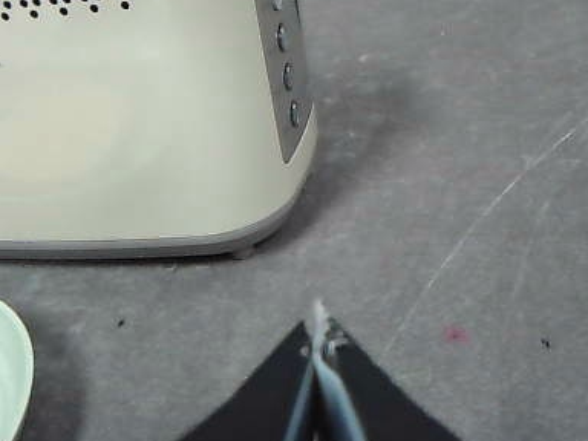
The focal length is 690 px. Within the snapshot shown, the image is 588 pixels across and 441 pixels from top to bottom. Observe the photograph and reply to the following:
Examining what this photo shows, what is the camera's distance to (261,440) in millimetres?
87

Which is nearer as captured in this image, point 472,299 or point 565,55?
point 472,299

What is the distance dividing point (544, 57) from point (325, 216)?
258 mm

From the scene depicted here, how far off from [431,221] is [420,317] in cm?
7.6

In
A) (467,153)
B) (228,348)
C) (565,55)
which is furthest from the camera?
(565,55)

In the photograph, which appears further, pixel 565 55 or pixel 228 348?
pixel 565 55

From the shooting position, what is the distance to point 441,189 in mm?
395

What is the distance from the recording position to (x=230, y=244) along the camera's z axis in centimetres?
35.5

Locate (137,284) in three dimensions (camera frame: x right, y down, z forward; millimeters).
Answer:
(-81, 33, 362)

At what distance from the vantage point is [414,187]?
40.1cm

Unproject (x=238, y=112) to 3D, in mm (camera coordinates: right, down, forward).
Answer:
(-26, -50, 320)

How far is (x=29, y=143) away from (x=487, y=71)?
34.2 centimetres

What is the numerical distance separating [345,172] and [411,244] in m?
0.088

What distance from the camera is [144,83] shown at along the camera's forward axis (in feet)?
0.993

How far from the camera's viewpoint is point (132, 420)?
0.942 feet

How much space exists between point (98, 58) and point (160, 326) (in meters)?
0.126

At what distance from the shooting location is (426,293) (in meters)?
0.324

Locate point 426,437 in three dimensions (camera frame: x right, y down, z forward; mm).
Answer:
(17, 27, 88)

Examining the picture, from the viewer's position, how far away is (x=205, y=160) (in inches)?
12.80

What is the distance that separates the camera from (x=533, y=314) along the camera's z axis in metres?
0.301

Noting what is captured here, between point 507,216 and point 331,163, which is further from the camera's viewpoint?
point 331,163

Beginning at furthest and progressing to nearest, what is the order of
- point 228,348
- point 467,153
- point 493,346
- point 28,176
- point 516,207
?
point 467,153, point 516,207, point 28,176, point 228,348, point 493,346

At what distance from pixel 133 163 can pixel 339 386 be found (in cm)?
24.6
